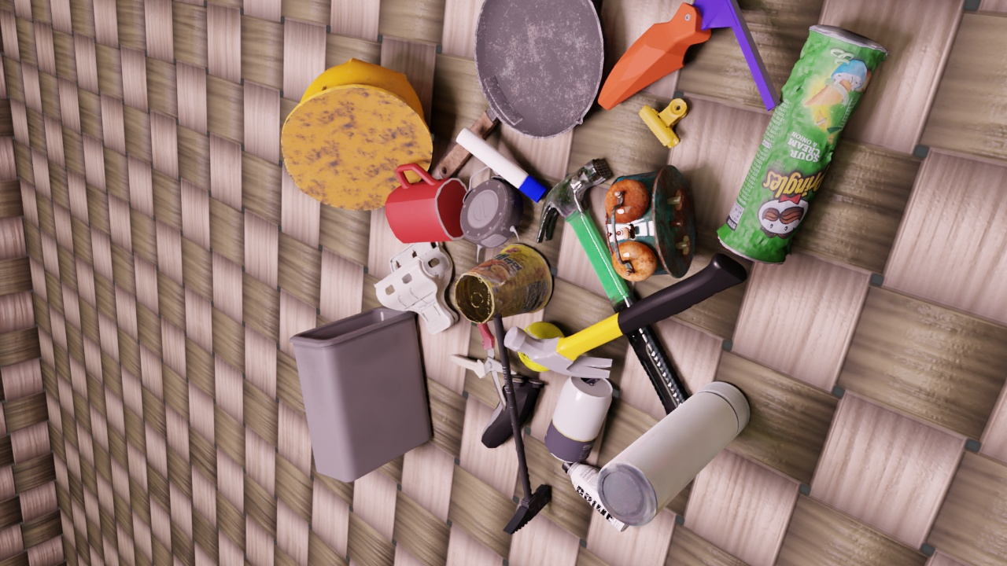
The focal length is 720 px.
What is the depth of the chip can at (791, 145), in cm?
69.7
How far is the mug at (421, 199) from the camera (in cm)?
102.1
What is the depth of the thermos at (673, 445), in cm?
76.0
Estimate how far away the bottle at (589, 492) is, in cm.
96.8
